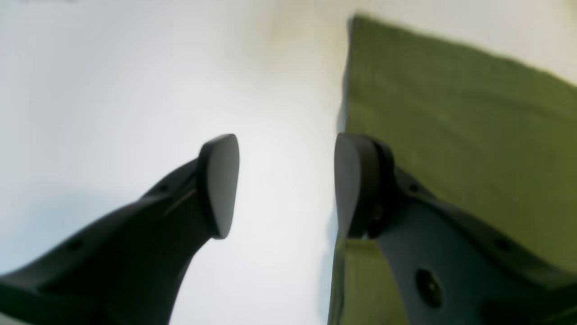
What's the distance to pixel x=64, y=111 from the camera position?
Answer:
Roughly 0.227 m.
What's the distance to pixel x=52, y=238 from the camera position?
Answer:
Roughly 0.199 m.
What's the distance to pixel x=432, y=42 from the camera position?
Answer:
Roughly 0.289 m.
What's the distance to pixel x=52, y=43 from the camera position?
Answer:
Roughly 0.245 m.
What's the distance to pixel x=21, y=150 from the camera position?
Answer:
Roughly 0.215 m.
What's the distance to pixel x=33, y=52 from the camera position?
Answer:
Roughly 0.240 m.
